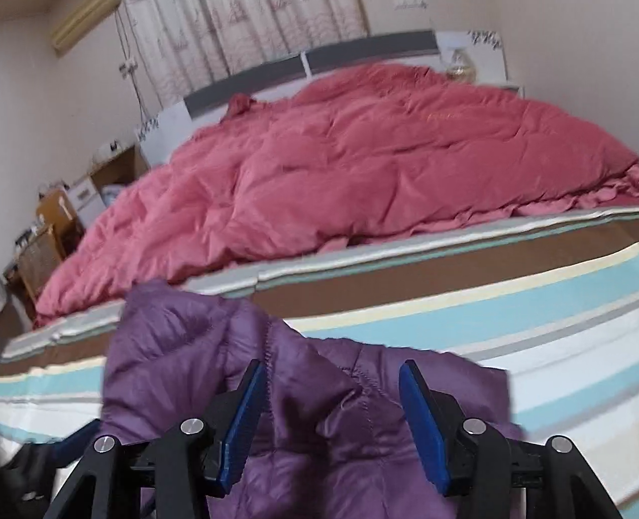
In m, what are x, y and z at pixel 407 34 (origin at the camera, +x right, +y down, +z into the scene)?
(0.577, -1.588, 1.675)

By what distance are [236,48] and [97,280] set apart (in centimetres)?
199.0

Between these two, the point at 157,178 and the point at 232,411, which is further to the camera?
the point at 157,178

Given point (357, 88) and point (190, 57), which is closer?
point (357, 88)

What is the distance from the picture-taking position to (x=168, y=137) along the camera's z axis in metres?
2.114

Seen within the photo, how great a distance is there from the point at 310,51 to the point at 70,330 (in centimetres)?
211.7

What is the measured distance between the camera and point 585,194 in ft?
1.307

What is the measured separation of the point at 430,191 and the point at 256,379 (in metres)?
0.466

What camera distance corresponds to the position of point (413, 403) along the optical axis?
0.089m

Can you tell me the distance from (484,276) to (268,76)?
7.068 feet

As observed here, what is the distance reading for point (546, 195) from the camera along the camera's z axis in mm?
422

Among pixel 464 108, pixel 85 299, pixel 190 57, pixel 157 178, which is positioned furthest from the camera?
pixel 190 57

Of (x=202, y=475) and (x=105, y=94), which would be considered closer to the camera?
(x=202, y=475)

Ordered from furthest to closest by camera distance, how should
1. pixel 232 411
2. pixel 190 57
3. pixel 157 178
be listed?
pixel 190 57 > pixel 157 178 > pixel 232 411

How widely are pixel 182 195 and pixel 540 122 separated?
90.9 centimetres

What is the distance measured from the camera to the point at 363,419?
13.8cm

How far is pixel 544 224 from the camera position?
28.2 centimetres

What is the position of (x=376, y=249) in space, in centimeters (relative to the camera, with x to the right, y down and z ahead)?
(6.0, -1.1, 32.9)

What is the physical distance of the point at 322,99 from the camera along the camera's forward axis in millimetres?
1567

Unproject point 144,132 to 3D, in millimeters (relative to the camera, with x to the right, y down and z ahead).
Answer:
(-1427, -1069, 2096)

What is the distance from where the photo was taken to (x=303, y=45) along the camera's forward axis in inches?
70.52

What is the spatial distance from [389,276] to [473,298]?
0.276 feet

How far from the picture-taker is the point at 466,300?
0.240 metres
